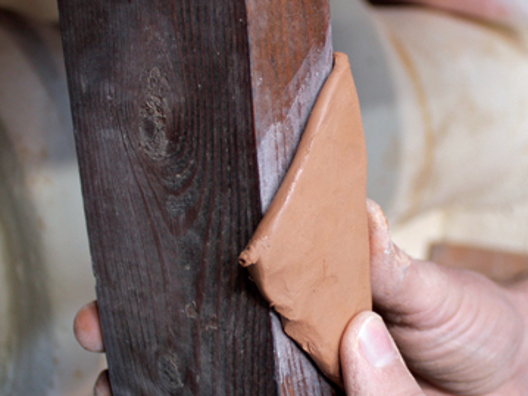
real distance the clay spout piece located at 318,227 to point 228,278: 3.5 cm
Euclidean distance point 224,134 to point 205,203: 2.5 cm
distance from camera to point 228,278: 32.0 cm
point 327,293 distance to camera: 33.4 cm
